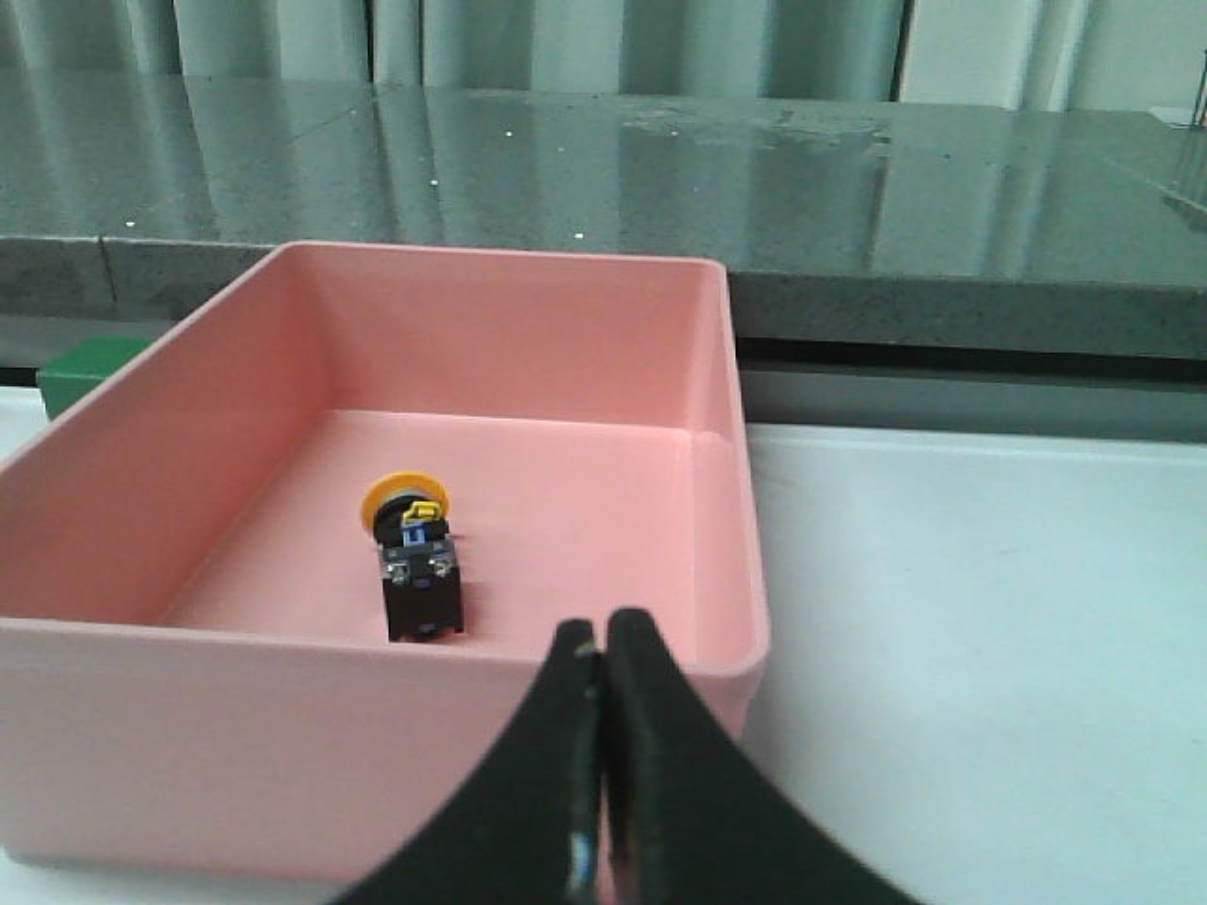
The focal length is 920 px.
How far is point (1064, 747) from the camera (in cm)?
32.6
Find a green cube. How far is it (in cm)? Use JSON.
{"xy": [82, 368], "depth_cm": 47.6}
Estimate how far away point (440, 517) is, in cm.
36.9
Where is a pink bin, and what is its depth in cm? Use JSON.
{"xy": [212, 706], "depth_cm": 23.6}
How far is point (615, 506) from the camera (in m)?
0.448
